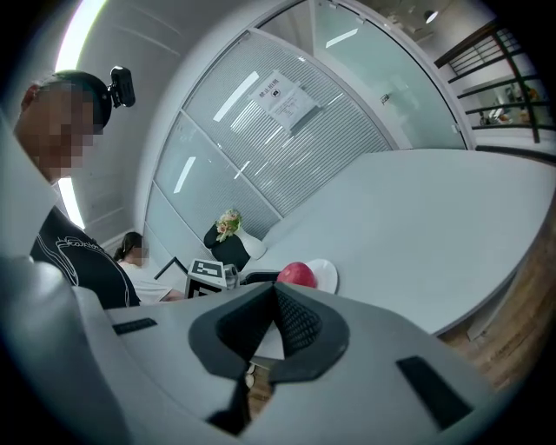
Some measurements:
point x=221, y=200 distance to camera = 4.3 ft.
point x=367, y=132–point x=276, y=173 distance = 2.6 ft.
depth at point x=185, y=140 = 3.7 ft.
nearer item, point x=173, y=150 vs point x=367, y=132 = Point x=367, y=132.
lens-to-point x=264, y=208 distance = 4.0 ft.
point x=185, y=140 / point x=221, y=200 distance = 2.6 ft.
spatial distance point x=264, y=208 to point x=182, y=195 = 3.6 ft.
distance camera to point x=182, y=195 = 4.7 ft.
